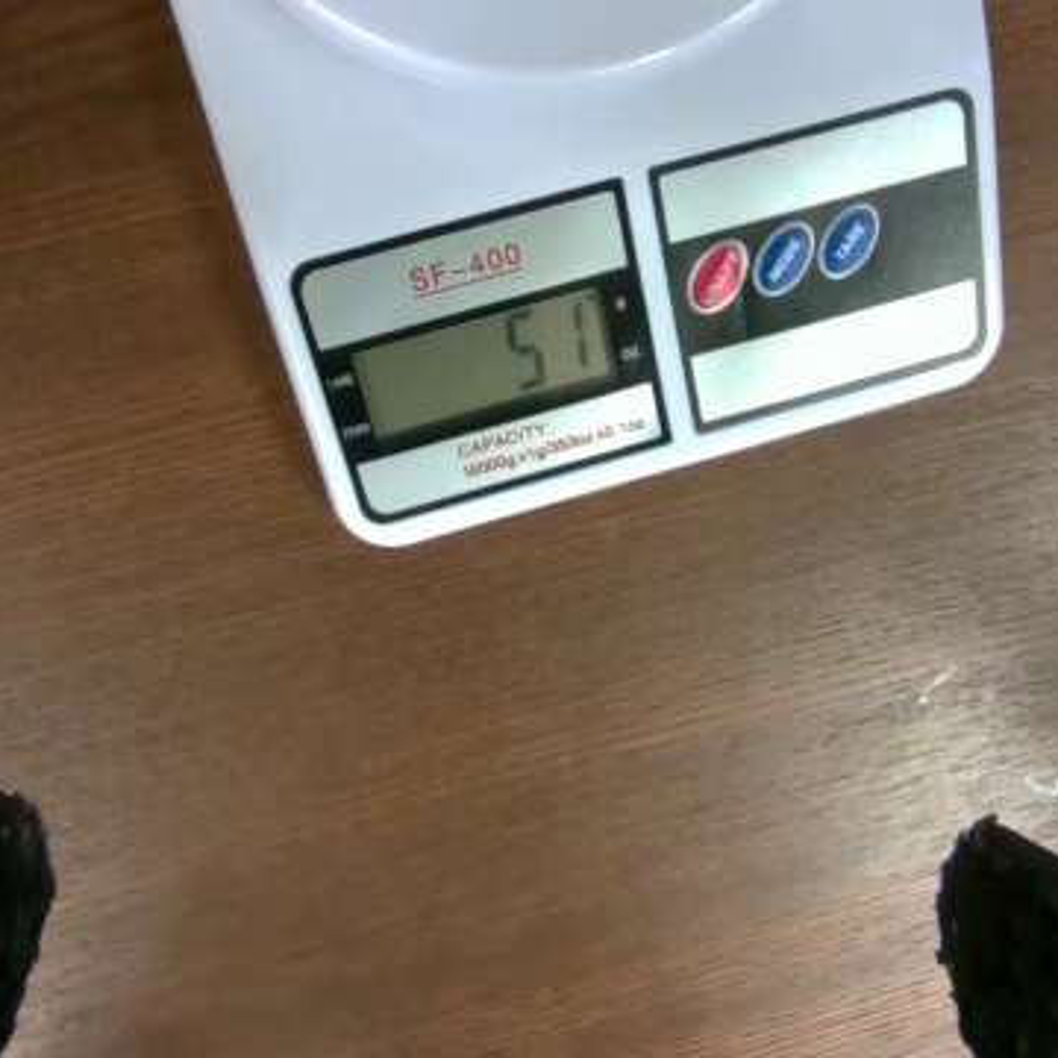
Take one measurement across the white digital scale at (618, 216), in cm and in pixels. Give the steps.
True size ≈ 15.6 cm
Edge pixels: (257, 273), (1000, 273)
Size in pixels = 1000 − 257 = 743 px
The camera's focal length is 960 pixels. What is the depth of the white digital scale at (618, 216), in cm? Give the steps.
Depth = focal length × true size / size in pixels = 960 × 15.6 / 743 = 20.2 cm
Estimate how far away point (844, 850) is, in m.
0.252
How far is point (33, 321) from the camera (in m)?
0.202
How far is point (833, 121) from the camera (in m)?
0.189
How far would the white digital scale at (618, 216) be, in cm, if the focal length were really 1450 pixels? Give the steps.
Depth = focal length × true size / size in pixels = 1450 × 15.6 / 743 = 30.4 cm
